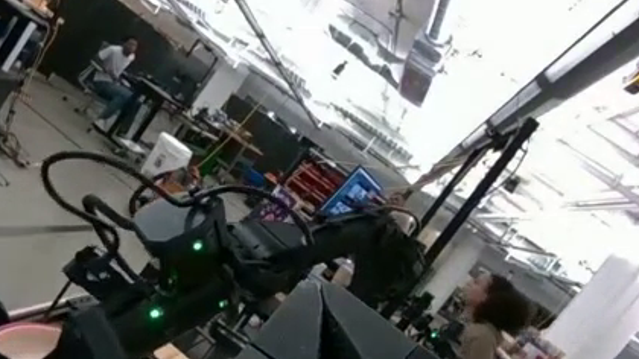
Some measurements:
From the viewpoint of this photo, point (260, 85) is 5.30m away.
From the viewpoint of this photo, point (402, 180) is 5.05m away.
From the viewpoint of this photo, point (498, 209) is 5.03m away.
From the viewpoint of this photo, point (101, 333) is 0.36m away.
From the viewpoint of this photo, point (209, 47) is 5.36m away.
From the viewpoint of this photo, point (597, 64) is 2.46m away.
